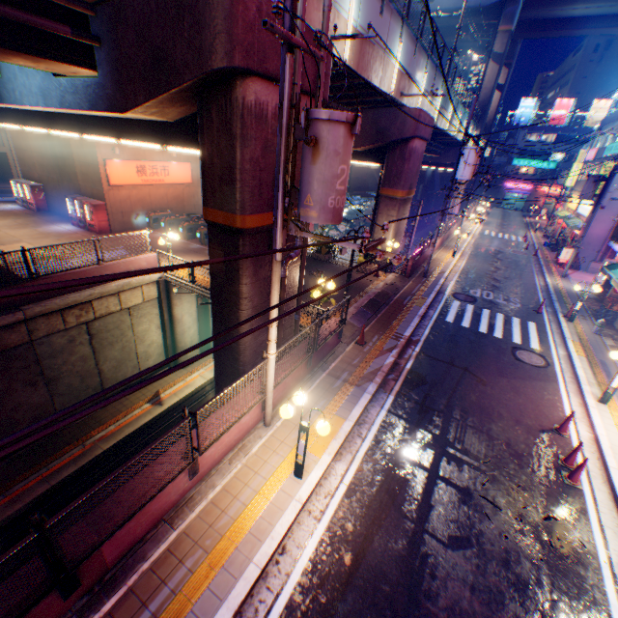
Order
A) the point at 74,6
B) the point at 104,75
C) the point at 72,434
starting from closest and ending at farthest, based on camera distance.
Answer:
1. the point at 74,6
2. the point at 104,75
3. the point at 72,434

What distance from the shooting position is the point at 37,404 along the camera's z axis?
1330 cm

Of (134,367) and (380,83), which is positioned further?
(134,367)

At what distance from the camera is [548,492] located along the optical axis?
761cm

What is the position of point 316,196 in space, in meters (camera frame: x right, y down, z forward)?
(0.12, -1.79, 4.92)

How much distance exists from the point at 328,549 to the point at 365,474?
1.93 m

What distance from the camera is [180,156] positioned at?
24.2 meters

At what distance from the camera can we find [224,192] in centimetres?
748

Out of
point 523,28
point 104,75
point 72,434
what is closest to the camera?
point 104,75

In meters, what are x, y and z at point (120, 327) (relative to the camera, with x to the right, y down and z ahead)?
(-9.47, 0.94, 15.50)

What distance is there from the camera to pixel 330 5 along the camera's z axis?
23.9 ft

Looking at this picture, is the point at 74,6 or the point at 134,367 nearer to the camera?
the point at 74,6

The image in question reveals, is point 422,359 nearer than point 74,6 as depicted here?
No

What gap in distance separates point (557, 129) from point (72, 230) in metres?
81.0

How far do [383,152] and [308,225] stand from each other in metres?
12.7

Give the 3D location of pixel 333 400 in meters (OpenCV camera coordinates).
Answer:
(0.75, 2.78, 9.41)

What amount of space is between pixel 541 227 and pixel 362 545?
55.9m

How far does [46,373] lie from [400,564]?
1507 centimetres

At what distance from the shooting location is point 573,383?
11781mm

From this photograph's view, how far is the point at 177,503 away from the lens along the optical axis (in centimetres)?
627

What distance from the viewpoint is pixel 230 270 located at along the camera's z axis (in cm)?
848

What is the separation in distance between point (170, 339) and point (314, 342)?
39.3 feet

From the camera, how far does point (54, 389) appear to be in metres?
13.7
